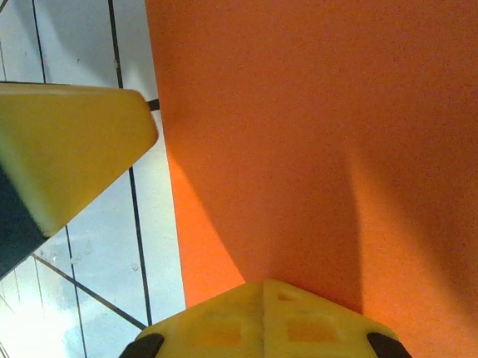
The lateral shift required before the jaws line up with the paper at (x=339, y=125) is 17mm to the right.
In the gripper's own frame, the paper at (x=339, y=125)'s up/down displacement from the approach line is 50mm up.
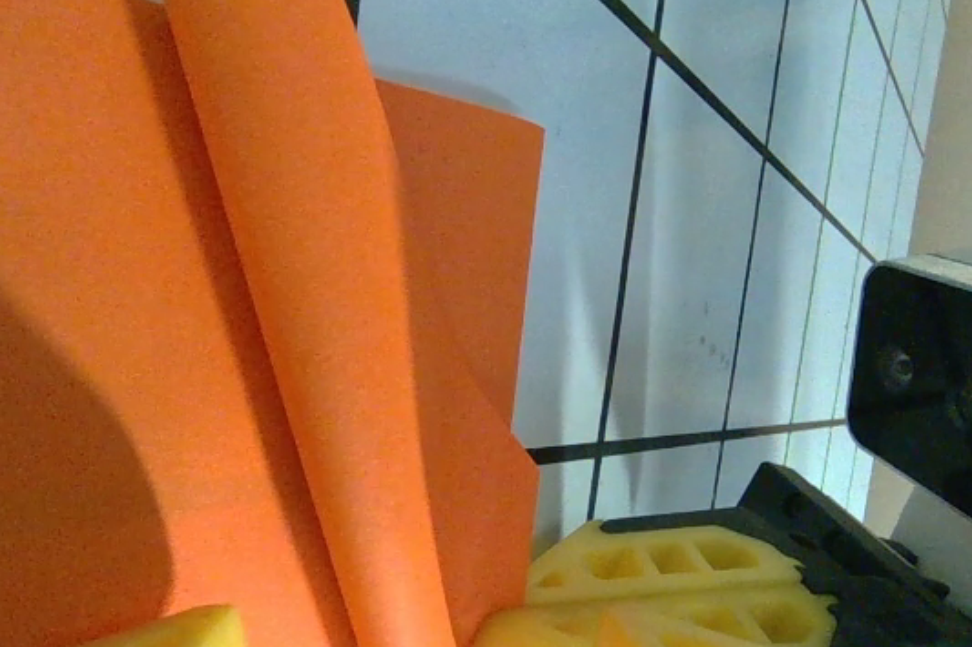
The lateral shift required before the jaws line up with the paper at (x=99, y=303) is 35mm to the left.
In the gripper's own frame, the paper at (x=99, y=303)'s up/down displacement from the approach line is 45mm up.
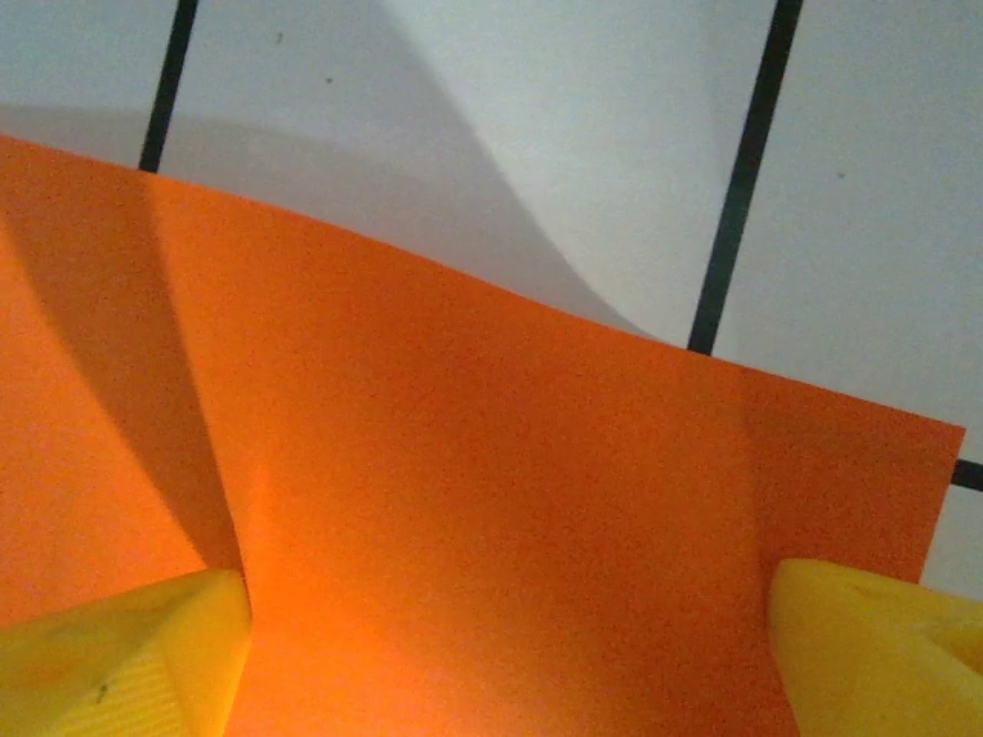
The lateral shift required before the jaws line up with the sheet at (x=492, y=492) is 2mm to the left.
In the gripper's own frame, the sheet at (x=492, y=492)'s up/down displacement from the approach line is 12mm up.
